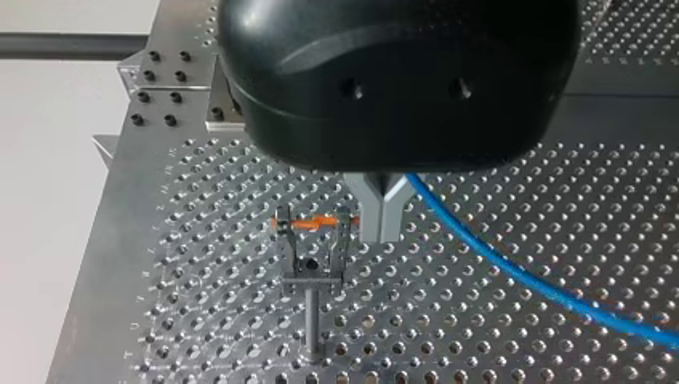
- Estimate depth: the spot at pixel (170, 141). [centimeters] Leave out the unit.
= 43.5
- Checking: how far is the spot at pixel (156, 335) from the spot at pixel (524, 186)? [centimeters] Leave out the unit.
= 31.9
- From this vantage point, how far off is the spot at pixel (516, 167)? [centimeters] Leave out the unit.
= 43.8
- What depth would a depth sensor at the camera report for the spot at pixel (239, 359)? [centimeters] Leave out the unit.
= 33.0
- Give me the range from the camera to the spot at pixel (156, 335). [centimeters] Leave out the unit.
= 33.6
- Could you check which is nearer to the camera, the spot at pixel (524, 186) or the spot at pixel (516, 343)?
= spot at pixel (516, 343)
